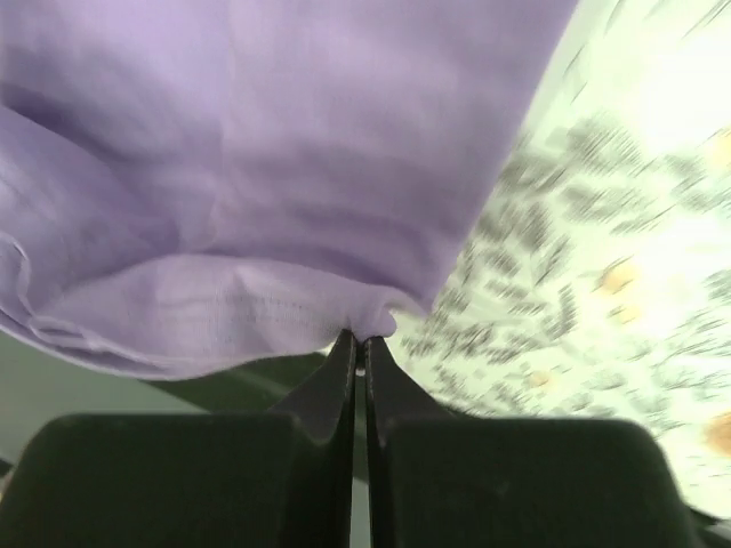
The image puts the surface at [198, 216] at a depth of 21.0 cm.
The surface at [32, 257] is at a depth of 16.0 cm.
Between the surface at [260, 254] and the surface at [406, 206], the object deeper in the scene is the surface at [260, 254].
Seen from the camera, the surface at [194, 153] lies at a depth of 20.0 cm.
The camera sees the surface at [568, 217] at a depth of 16.9 cm.
